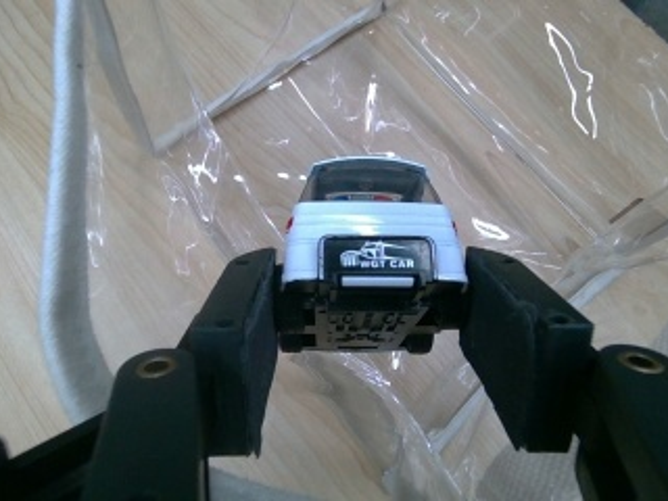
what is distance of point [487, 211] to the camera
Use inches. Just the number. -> 11.3
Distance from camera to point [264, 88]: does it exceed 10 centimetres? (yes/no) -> Yes.
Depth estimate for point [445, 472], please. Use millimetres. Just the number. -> 240
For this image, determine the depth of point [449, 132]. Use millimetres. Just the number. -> 301
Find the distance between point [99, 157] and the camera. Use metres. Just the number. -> 0.279
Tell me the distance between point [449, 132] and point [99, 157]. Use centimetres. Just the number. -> 22.4
